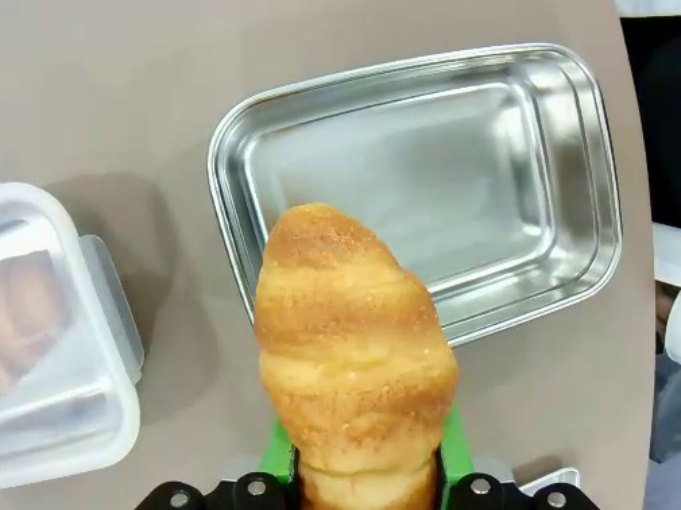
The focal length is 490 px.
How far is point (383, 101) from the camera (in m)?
0.24
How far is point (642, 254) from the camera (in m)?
0.30
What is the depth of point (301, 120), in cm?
22.9
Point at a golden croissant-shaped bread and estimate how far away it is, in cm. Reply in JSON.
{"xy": [358, 362], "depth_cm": 11.0}
